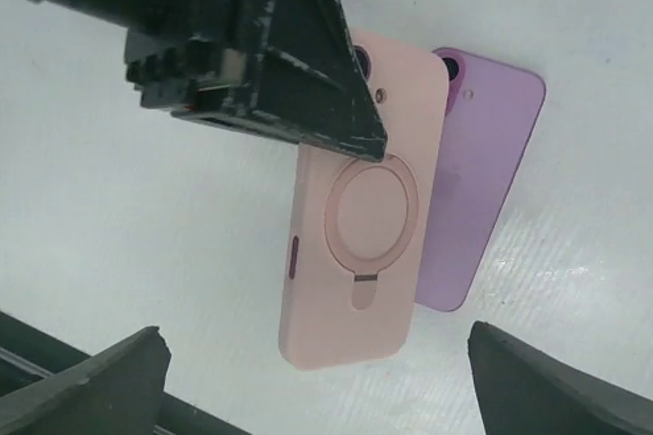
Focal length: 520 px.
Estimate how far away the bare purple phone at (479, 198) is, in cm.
29.9
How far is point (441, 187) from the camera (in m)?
0.305
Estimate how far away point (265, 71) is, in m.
0.170
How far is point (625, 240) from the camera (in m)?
0.295
